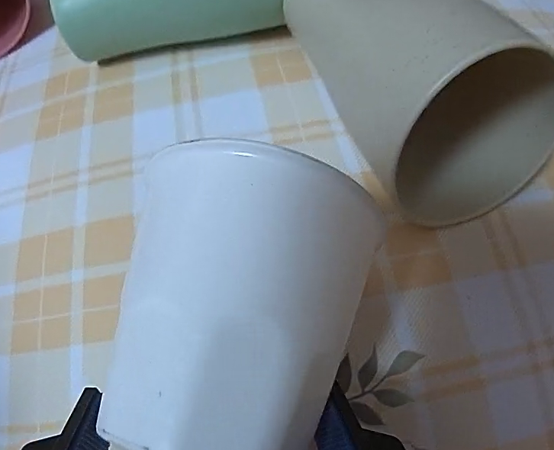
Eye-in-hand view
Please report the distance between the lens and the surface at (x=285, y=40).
220 millimeters
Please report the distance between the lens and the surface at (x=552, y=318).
138 millimeters
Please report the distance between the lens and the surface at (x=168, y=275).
93 millimeters
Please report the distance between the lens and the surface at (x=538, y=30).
224 millimeters
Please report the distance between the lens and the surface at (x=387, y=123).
123 millimeters
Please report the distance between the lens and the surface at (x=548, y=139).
142 millimeters
